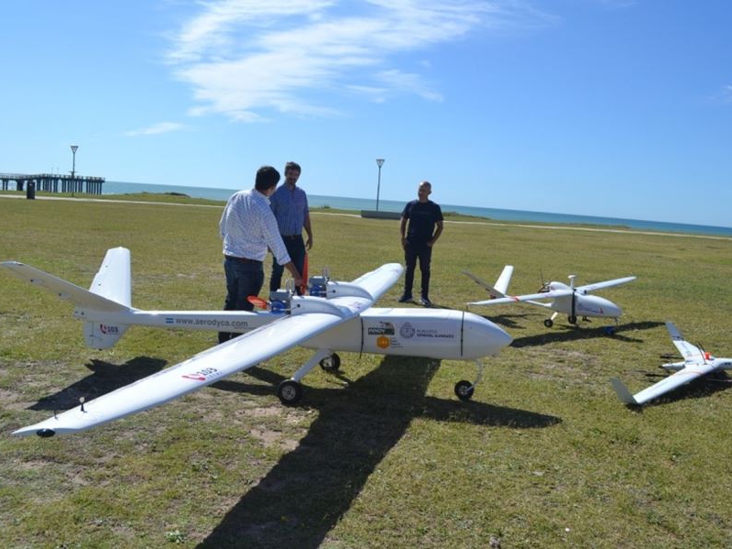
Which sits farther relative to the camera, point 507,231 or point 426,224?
point 507,231

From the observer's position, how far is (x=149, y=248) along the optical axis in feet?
68.5

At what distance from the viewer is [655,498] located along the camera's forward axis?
5236 mm

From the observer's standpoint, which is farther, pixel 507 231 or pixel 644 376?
pixel 507 231

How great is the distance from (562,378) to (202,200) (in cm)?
6576

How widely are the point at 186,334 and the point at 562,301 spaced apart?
7357 millimetres

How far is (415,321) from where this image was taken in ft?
24.8

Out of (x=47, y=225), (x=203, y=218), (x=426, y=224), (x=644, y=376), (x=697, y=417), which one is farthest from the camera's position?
(x=203, y=218)

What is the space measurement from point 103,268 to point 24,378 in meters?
2.10

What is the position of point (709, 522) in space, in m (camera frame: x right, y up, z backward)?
(2.84, -2.05, -4.87)

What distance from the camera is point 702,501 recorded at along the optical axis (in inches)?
205

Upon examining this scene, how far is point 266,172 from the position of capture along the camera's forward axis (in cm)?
777

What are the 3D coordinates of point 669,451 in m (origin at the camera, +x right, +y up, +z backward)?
(3.20, -1.86, -6.21)

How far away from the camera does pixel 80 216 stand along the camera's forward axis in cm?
3352

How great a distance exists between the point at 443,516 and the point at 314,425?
2.18 m

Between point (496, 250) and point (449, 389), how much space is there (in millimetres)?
21410

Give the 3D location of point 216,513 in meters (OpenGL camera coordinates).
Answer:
(-1.18, -1.89, -4.68)

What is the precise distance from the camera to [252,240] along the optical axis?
7.91 metres

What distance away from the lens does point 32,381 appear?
23.8 ft

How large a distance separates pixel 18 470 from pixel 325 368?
4185 millimetres

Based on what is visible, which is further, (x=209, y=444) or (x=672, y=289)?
(x=672, y=289)

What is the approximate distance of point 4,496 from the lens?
4716mm

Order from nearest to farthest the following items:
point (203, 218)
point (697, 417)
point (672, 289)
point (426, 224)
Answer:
point (697, 417)
point (426, 224)
point (672, 289)
point (203, 218)
